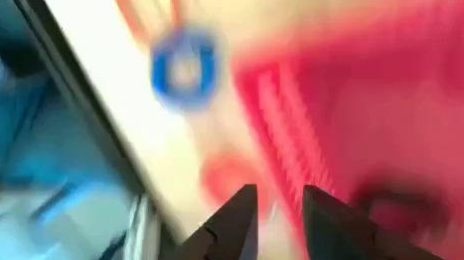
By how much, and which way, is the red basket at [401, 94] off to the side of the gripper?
7.1 centimetres to the right.
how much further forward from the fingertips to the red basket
8.3 centimetres.
